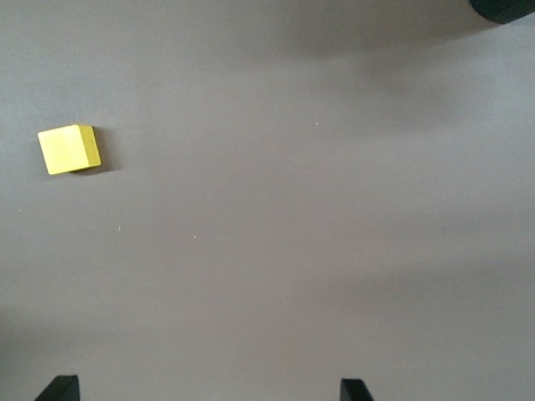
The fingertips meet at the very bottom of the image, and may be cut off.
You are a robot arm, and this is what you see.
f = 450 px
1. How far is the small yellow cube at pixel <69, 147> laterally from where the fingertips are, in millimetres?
186 millimetres to the left
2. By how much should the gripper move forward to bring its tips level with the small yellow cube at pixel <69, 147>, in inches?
roughly 14.2 inches
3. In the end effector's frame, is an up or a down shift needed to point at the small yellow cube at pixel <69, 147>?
up
